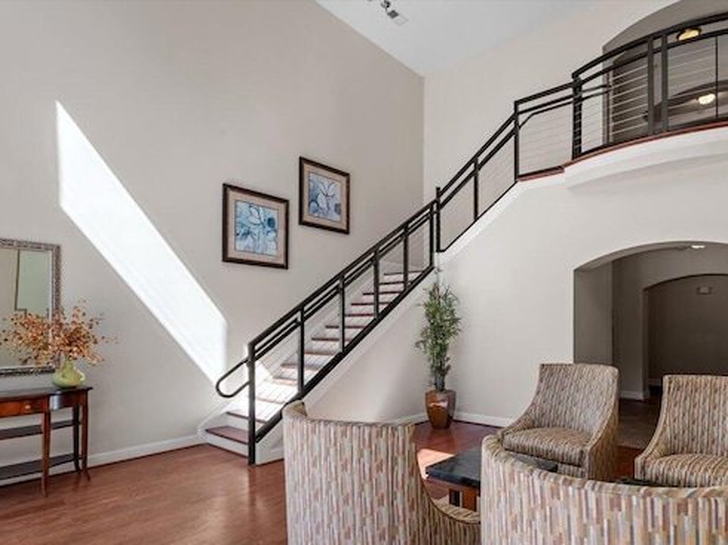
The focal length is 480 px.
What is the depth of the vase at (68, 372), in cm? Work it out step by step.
Endpoints: (52, 376), (85, 376)
True size ≈ 26.6 cm
Size in the image = 85 - 52 = 33 px
Depth = focal length * true size / size in the image = 480 * 26.6 / 33 = 386.9 cm
